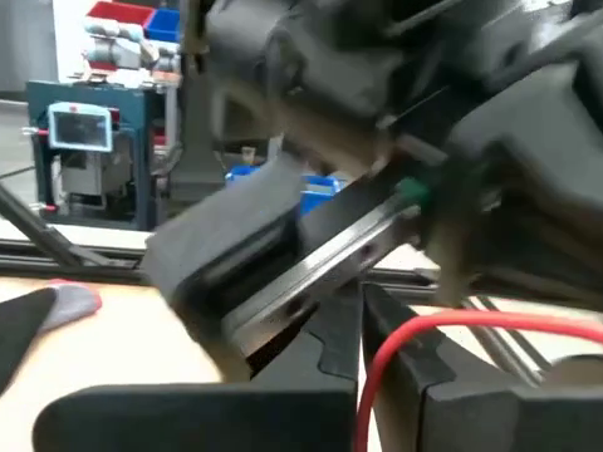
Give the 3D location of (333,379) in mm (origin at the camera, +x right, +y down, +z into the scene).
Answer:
(5, 22, 58)

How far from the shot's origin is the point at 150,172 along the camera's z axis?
94.44 inches

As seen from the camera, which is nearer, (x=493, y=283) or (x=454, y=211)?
(x=454, y=211)

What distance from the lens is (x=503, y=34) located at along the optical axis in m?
0.10

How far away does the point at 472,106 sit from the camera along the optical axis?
93 mm

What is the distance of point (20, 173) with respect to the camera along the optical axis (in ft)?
10.50

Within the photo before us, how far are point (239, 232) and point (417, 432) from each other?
44 millimetres

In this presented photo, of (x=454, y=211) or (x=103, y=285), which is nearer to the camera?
(x=454, y=211)

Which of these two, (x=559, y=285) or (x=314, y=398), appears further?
(x=559, y=285)

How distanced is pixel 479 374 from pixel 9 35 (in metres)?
5.70

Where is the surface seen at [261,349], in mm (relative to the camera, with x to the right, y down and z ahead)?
(-9, 27, 89)

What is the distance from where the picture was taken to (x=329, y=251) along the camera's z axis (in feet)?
0.30

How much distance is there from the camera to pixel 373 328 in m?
0.09

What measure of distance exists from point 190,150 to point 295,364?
43.3 cm

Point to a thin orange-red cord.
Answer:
[509,323]

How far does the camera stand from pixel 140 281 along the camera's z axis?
1.691ft

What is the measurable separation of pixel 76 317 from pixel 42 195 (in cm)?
229.3

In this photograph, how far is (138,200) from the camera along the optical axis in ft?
7.87
